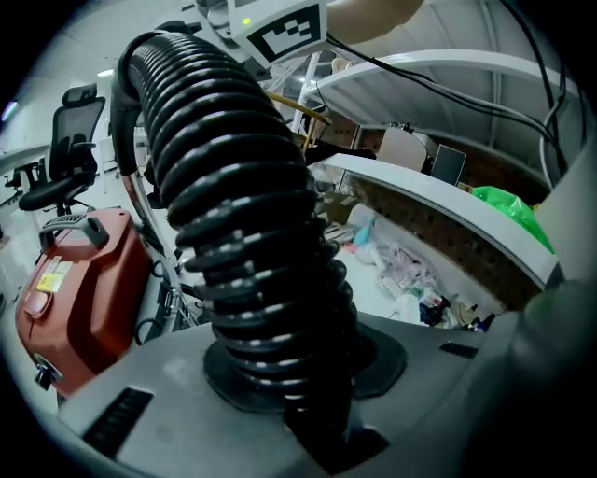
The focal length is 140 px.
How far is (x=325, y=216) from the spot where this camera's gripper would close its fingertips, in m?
0.754

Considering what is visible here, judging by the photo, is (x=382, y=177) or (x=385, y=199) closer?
(x=382, y=177)

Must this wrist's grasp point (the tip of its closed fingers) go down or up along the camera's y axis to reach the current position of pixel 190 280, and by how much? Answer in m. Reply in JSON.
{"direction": "down", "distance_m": 0.127}

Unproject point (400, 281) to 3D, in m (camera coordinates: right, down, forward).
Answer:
(0.414, 0.174, 0.511)

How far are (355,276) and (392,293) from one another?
15.9 centimetres

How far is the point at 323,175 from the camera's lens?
1029 millimetres

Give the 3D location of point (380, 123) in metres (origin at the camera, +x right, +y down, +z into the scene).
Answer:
(0.565, -0.844, 0.772)

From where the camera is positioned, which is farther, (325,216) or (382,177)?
(325,216)

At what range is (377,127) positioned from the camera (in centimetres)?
82.2

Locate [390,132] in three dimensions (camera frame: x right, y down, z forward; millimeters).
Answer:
(266, -326, 322)

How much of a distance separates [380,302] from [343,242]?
0.354 meters

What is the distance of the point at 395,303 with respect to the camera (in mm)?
417

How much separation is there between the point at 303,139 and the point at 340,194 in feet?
1.174

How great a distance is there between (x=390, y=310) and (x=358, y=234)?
1.386 feet

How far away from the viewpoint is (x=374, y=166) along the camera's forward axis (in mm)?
370

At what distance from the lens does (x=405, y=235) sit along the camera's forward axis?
32.08 inches

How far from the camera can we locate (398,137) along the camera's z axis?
0.305 meters

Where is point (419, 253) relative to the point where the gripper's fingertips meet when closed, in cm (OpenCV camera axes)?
(66.6, 2.4, 56.5)

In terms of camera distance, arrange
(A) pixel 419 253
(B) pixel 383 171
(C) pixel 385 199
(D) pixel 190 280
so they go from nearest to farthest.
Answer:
1. (B) pixel 383 171
2. (D) pixel 190 280
3. (A) pixel 419 253
4. (C) pixel 385 199

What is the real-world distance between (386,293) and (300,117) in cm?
107.8

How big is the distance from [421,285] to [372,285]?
0.212 m

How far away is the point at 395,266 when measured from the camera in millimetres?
596

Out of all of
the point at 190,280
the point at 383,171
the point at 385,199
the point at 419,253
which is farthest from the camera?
the point at 385,199

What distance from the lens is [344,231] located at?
73.5cm

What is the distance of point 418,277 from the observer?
0.540 metres
